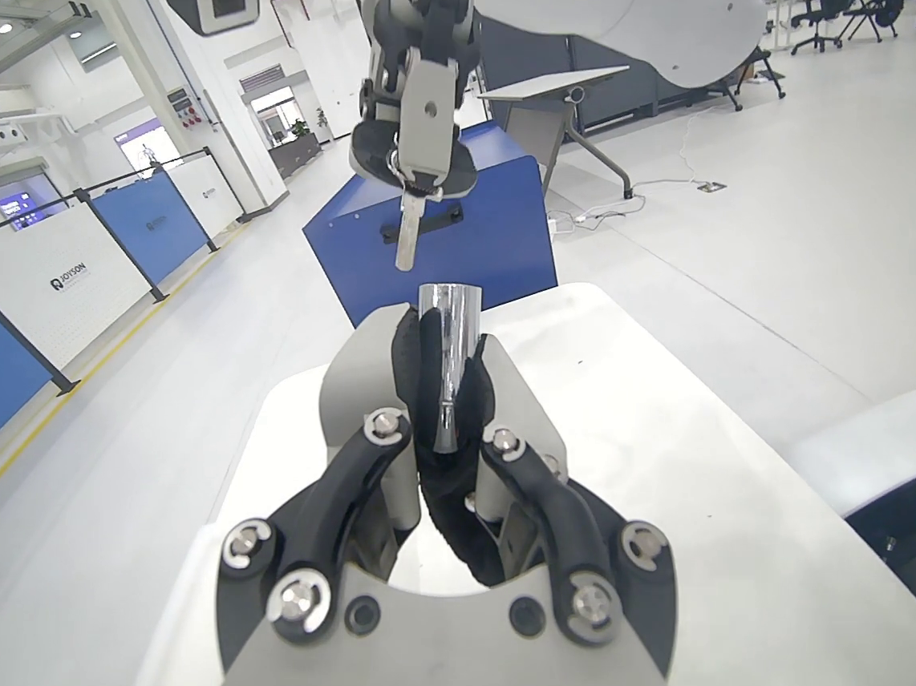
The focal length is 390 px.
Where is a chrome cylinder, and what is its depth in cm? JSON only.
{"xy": [460, 302], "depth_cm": 11.7}
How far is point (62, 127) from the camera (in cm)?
428.5
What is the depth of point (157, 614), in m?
1.044
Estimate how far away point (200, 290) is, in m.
3.751
